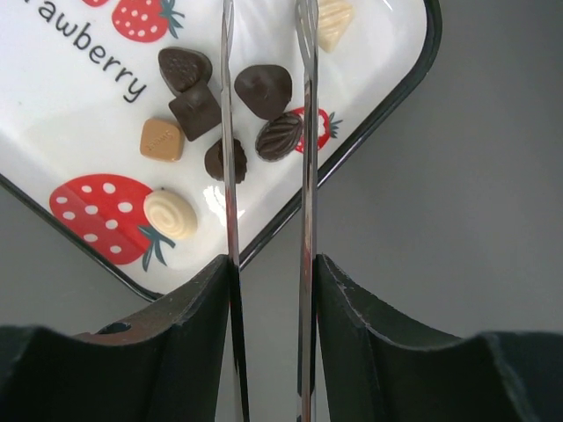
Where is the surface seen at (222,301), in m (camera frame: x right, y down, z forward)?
(-0.020, 0.029, 0.116)

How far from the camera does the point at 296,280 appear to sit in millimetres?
247

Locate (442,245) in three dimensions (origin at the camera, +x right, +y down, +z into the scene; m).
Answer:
(0.113, 0.022, 0.242)

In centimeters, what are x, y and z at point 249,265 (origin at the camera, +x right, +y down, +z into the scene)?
(-2.3, 3.7, 24.6)

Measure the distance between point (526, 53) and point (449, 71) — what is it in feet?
0.162

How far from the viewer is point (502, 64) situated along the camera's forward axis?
0.217m

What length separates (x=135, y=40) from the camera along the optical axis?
8.41 inches

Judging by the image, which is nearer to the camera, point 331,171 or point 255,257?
point 331,171

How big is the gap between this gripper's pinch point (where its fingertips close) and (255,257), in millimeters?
97

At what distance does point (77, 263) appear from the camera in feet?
0.808

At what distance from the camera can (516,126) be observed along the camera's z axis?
0.739 feet

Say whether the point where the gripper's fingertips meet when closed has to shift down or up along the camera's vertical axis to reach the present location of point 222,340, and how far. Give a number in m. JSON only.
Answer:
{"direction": "down", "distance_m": 0.024}

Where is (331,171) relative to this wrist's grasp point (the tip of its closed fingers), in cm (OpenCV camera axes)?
(3.5, -4.7, 6.9)

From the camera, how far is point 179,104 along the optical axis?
207mm

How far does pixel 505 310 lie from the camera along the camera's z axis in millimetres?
253

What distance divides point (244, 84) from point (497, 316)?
0.798 feet

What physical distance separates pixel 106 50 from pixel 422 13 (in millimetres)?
194

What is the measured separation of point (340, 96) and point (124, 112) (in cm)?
14.0

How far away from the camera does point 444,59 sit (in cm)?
21.6

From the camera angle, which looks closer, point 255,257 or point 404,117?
point 404,117

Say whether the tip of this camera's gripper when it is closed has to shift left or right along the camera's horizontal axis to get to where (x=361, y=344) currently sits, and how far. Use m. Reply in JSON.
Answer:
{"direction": "right", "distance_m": 0.019}

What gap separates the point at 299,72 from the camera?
21.5 cm

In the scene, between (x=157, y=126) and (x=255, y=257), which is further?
(x=255, y=257)

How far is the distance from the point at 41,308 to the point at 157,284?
0.315 ft

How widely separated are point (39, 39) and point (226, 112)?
0.126 meters
